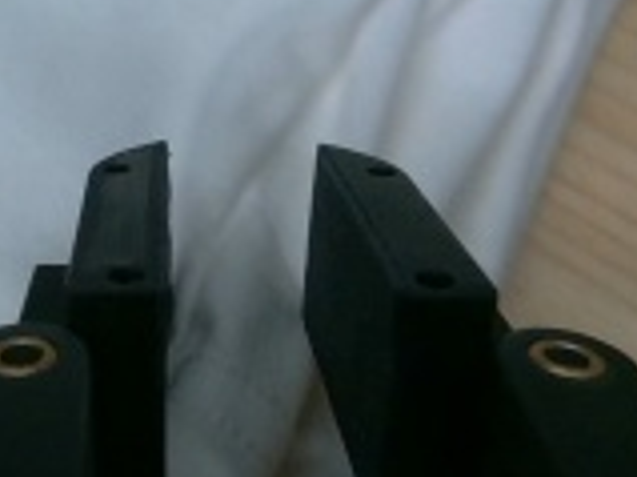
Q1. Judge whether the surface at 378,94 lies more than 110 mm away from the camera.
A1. yes

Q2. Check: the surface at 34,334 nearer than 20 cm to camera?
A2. yes

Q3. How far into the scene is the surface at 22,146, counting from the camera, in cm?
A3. 13.5 cm

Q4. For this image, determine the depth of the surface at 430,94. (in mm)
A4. 144 mm

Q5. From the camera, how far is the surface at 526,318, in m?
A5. 0.141 m

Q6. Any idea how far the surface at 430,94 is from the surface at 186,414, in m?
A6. 0.069 m

